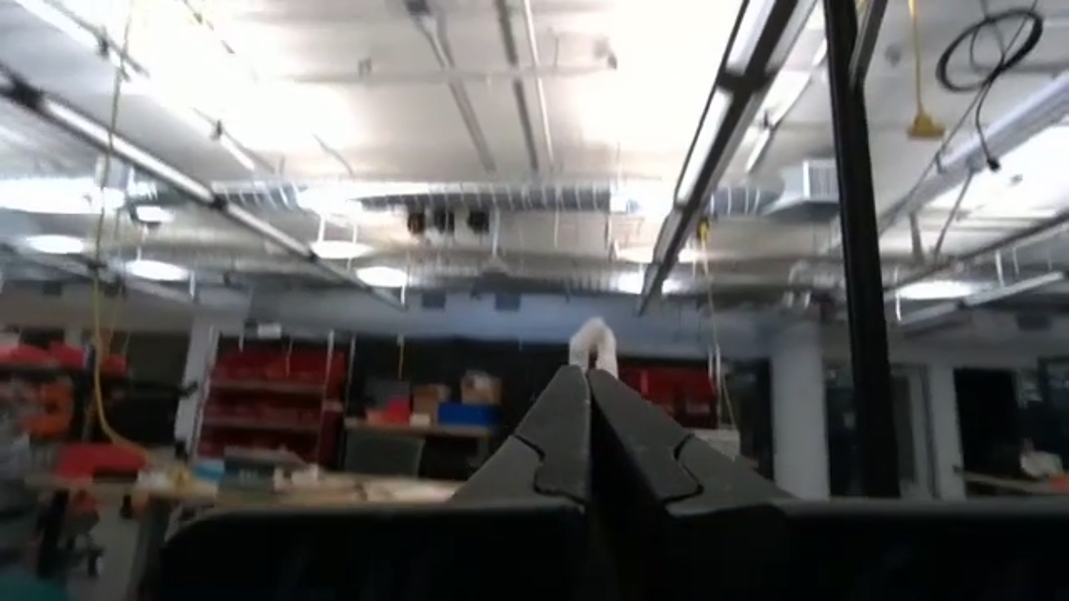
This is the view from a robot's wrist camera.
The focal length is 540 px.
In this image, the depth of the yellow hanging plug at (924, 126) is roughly 1.702 m.
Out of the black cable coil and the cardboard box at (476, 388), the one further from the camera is the cardboard box.
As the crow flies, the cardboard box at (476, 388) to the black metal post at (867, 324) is 4.112 m.
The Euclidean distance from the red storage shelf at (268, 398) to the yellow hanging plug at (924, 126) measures 4.785 m.
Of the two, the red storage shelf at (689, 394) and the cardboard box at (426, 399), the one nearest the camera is the red storage shelf.
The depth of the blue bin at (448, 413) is 4.471 m.
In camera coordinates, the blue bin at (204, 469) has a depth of 2.395 m.
